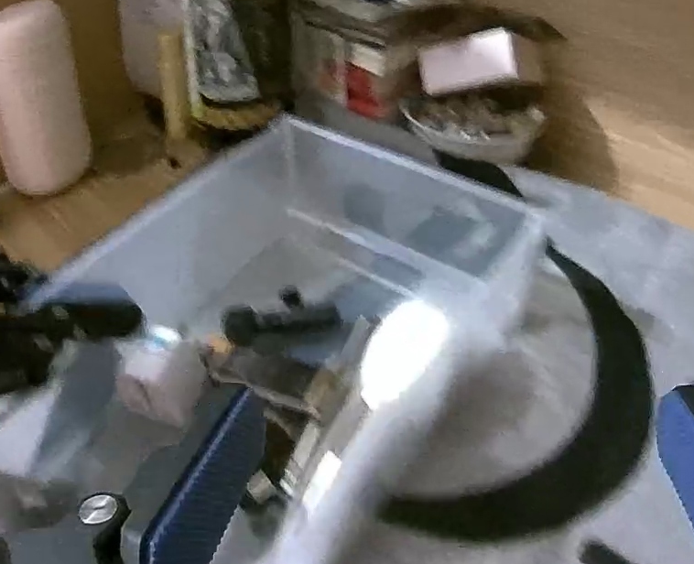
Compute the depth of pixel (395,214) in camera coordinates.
It's roughly 12.3 inches from the lens.
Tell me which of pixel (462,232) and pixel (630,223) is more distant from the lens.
Pixel (630,223), I'd say.
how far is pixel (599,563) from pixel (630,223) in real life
Close to 9.6 inches.
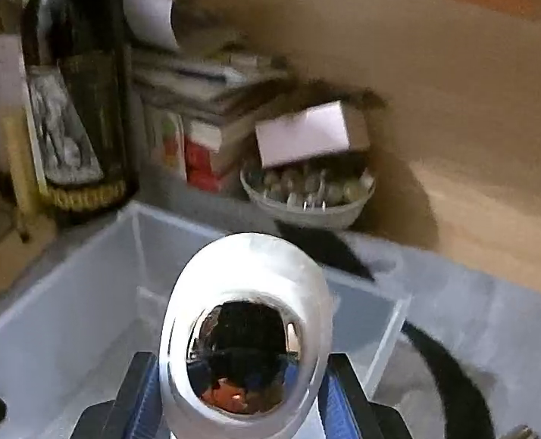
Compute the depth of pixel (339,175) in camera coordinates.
It's roughly 14.5 inches from the lens.
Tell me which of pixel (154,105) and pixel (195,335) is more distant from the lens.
Pixel (154,105), I'd say.
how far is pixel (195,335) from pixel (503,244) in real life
Close to 13.9 inches.
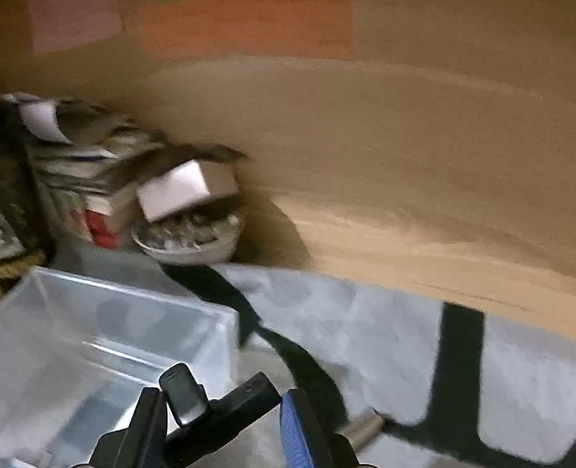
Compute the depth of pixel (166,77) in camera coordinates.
It's roughly 15.0 inches from the lens.
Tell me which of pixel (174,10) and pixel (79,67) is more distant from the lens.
Pixel (79,67), I'd say.
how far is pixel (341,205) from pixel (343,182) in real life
Close to 1.0 inches.
